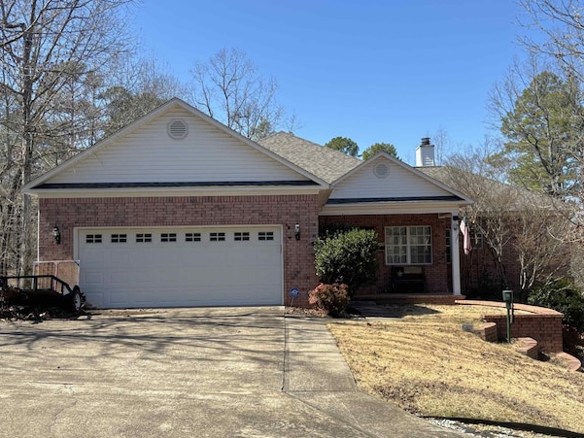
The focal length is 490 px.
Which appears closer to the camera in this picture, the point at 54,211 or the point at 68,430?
the point at 68,430

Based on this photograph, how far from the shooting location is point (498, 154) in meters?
21.7

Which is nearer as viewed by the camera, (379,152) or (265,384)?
(265,384)

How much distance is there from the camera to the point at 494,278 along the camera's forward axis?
57.1 feet

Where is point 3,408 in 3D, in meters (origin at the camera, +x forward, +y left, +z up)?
(5.21, 3.06, -2.01)

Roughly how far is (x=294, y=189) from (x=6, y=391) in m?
8.61

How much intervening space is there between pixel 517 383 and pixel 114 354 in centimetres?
634

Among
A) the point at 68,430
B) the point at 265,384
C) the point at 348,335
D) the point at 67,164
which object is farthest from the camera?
the point at 67,164

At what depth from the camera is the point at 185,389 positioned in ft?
19.7

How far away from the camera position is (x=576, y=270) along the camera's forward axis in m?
19.0

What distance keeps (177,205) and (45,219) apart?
11.2ft

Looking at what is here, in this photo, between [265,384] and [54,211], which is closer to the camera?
[265,384]

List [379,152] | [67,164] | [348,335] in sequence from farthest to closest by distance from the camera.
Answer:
[379,152] → [67,164] → [348,335]

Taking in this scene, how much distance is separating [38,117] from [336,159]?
418 inches

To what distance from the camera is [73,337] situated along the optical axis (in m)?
9.24

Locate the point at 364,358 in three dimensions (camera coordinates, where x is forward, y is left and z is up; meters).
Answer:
(7.68, -1.15, -2.21)

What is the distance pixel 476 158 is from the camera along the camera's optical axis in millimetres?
19786

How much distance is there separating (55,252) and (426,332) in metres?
9.45

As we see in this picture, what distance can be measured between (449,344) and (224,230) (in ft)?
21.9

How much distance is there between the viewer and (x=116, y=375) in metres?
6.67

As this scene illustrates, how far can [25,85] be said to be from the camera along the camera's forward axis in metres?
15.3

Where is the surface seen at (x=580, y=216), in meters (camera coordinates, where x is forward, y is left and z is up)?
(9.99, -5.95, 0.06)

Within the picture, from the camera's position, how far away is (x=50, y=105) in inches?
632
